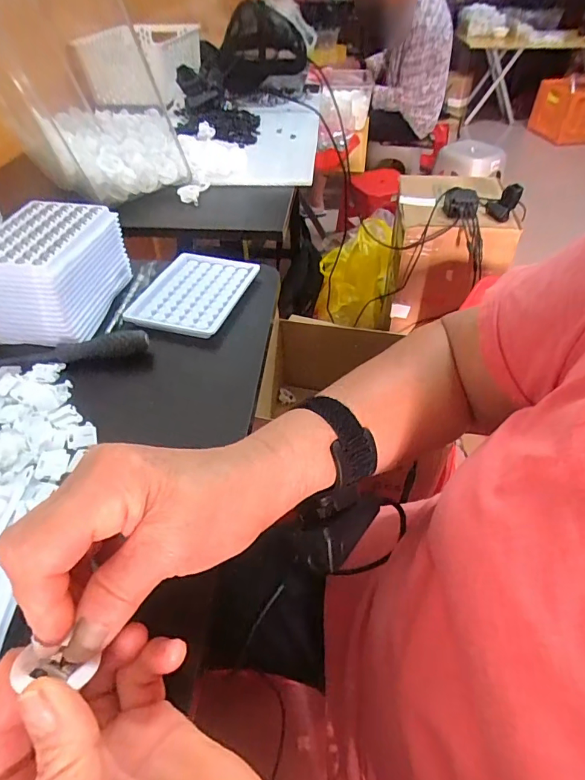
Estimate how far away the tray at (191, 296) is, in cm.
47.6
